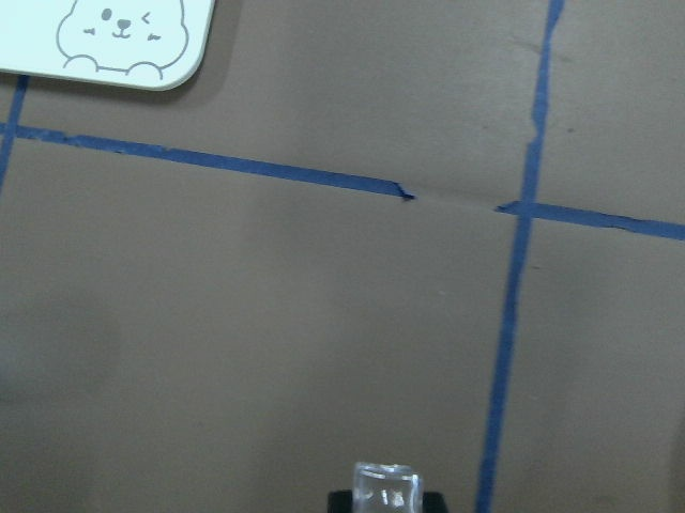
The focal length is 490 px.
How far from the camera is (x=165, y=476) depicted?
338 millimetres

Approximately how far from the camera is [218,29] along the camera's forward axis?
374mm

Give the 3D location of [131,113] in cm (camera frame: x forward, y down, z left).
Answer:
(37.5, -10.7, 16.1)

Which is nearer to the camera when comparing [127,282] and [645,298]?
[645,298]

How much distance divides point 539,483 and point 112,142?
37.9 centimetres

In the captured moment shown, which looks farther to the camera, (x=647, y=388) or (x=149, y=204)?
(x=149, y=204)

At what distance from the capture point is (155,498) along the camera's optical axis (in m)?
0.34

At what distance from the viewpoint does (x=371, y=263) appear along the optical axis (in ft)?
1.11

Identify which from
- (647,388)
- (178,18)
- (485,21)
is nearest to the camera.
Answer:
(647,388)

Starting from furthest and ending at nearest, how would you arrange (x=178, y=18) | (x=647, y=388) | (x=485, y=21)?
(x=178, y=18), (x=485, y=21), (x=647, y=388)

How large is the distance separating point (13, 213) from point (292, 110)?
229 millimetres

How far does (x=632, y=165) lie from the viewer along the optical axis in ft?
1.06

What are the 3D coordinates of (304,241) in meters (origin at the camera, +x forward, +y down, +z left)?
(0.345, -0.010, 0.027)

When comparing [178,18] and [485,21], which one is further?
[178,18]

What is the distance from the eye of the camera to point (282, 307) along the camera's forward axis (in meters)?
0.34

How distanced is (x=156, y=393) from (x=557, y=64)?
1.173ft

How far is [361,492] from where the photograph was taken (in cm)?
15.5

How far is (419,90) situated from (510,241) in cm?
12.3

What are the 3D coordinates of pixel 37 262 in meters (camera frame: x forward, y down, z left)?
(0.371, 0.006, 0.229)

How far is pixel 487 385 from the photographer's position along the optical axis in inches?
12.52

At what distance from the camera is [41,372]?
0.36 meters

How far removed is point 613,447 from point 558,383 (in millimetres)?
49

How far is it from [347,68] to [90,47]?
0.20 m
